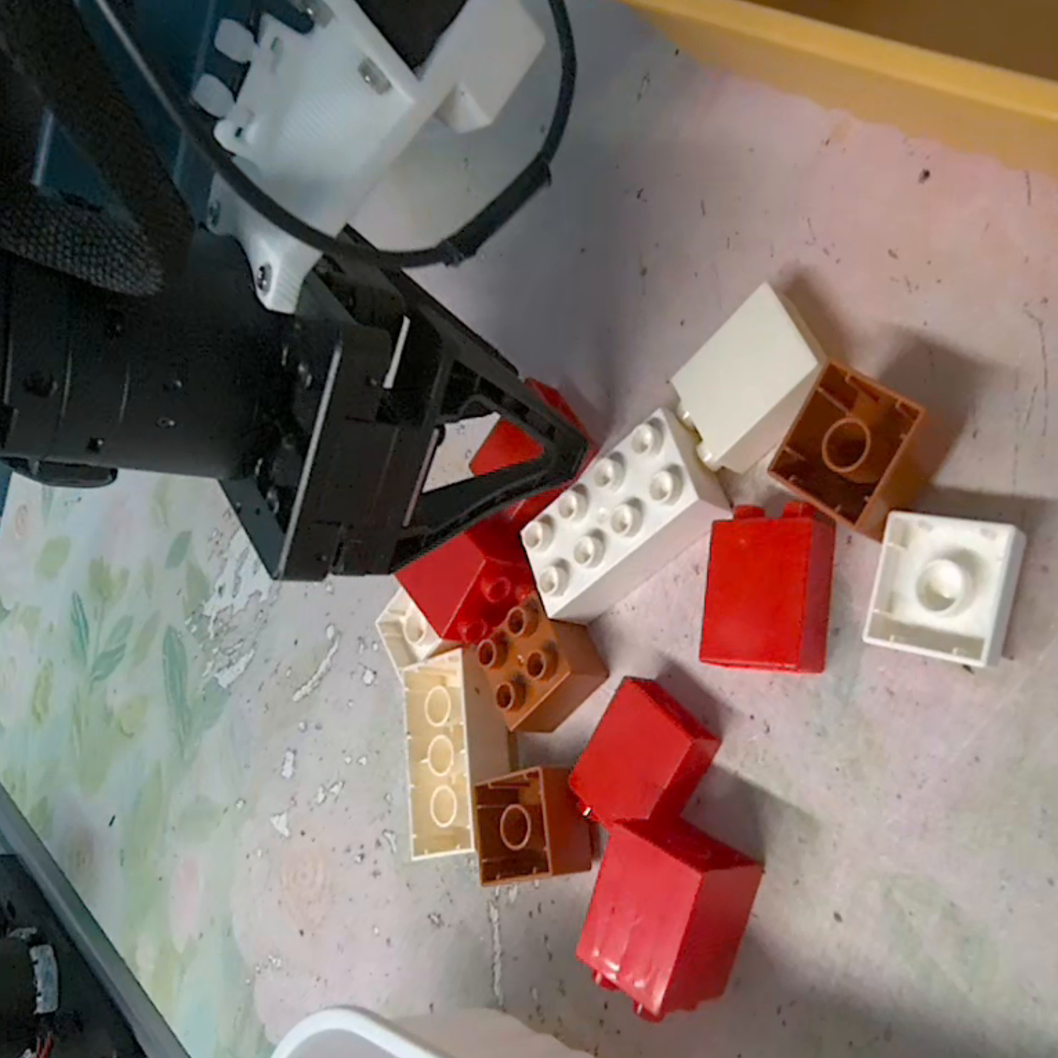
Is the width of the brown lego at (844, 463) too great for fingers that open to 0.08 meters?
No.
To get the brown lego at (844, 463) to the horizontal middle of the wrist-camera image, which way does it need to be moved sideways?
Left.
